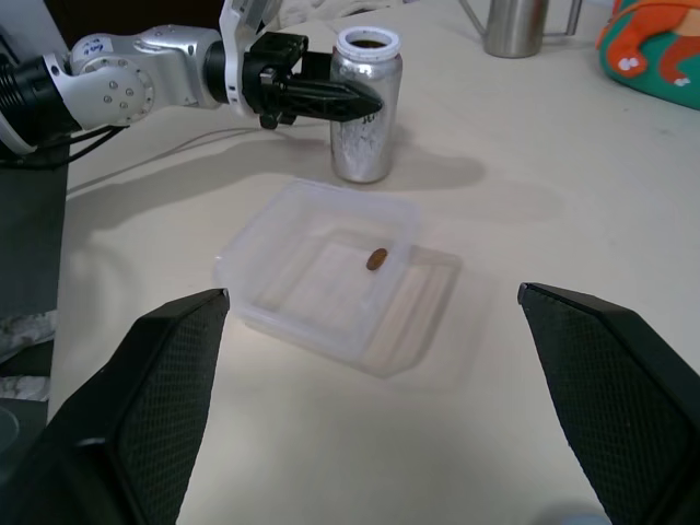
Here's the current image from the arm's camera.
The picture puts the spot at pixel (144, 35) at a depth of 0.335 meters.
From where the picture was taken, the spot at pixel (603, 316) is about 0.075 meters away.
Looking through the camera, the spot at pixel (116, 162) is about 0.439 meters away.
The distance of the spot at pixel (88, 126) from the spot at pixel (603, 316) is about 0.372 meters.
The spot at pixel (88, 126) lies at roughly 0.334 meters from the camera.
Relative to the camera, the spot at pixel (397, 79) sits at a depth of 0.334 meters.
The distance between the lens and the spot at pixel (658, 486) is 0.060 meters.
